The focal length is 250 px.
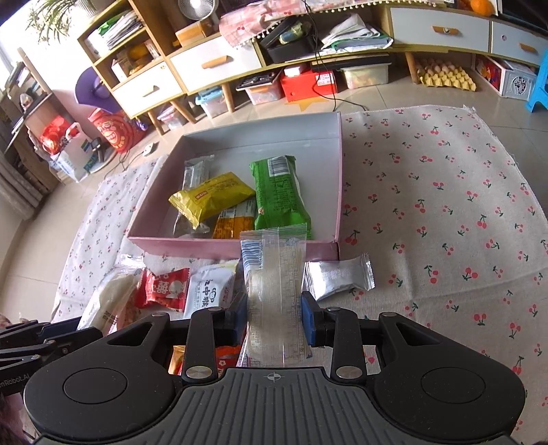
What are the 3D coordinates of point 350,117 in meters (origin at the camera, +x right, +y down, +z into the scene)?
(0.116, -0.182, 0.352)

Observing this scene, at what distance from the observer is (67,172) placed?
1374 mm

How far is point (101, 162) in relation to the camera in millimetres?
1385

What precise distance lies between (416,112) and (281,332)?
1.235ft

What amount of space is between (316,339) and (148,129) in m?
1.664

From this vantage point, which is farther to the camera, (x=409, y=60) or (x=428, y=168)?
(x=409, y=60)

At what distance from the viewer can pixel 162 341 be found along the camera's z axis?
0.072 m

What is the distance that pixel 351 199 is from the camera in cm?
27.5

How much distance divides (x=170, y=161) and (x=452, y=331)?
40.9 cm

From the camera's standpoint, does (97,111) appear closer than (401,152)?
No

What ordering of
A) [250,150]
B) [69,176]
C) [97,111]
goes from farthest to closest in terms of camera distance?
[69,176]
[97,111]
[250,150]

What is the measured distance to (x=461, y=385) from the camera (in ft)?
0.138

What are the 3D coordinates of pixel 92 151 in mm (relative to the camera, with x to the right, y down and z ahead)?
(-1299, -601, 1414)

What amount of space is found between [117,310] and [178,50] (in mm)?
1075

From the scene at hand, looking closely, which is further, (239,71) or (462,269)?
(239,71)

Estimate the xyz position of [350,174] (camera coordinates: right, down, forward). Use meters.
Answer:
(0.091, -0.074, 0.295)

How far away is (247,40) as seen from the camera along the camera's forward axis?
30.48 inches

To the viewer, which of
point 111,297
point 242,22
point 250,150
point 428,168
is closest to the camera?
point 111,297

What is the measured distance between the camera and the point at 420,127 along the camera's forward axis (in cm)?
30.1

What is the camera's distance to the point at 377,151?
0.298m

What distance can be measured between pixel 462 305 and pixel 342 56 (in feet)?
3.259

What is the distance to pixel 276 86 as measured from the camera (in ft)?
3.237

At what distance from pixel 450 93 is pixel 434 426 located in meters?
1.214
